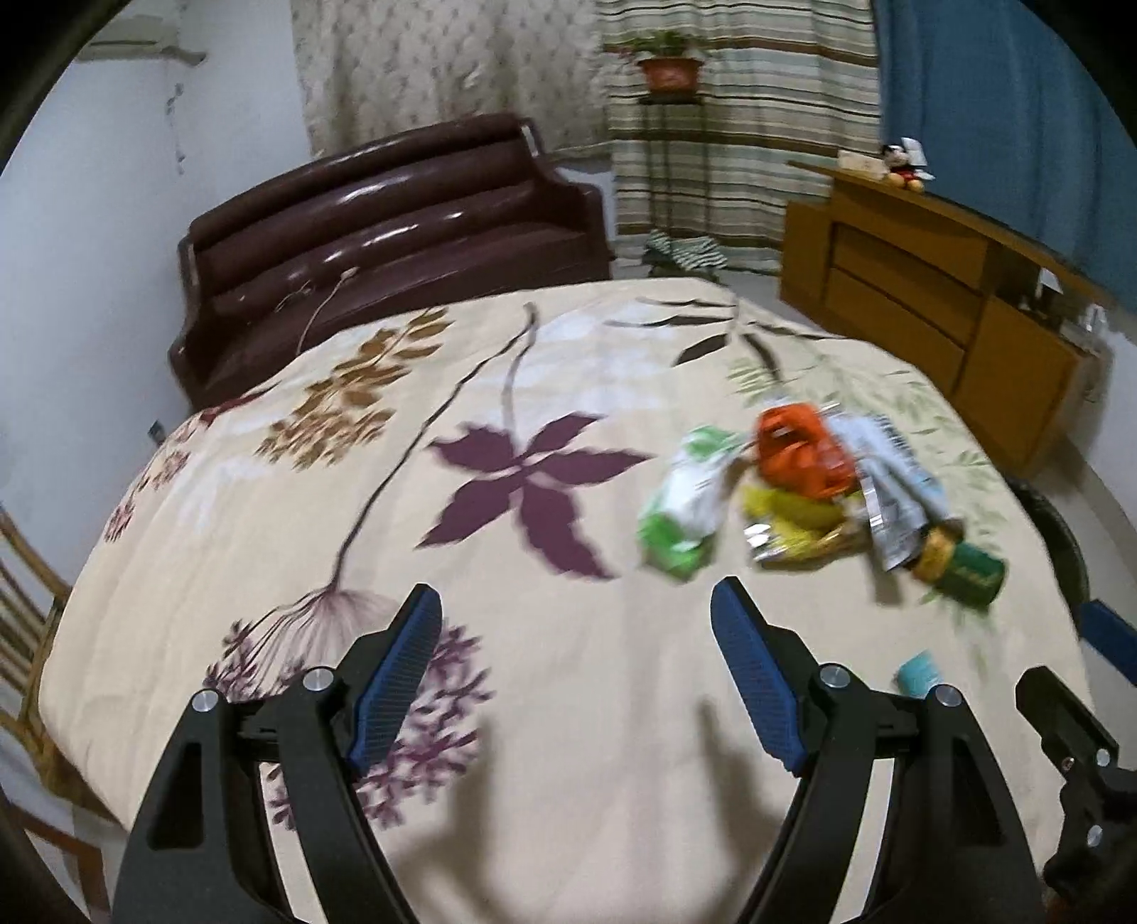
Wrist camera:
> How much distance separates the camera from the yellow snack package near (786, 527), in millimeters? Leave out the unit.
185
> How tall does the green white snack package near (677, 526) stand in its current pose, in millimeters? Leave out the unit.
24
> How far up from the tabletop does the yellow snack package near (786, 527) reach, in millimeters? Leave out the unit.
18
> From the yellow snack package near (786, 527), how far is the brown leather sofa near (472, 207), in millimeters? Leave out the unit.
2113
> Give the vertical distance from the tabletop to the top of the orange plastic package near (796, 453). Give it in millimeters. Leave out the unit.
39
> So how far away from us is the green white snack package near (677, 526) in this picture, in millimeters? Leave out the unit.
183
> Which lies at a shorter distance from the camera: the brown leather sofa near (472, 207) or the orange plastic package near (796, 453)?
orange plastic package
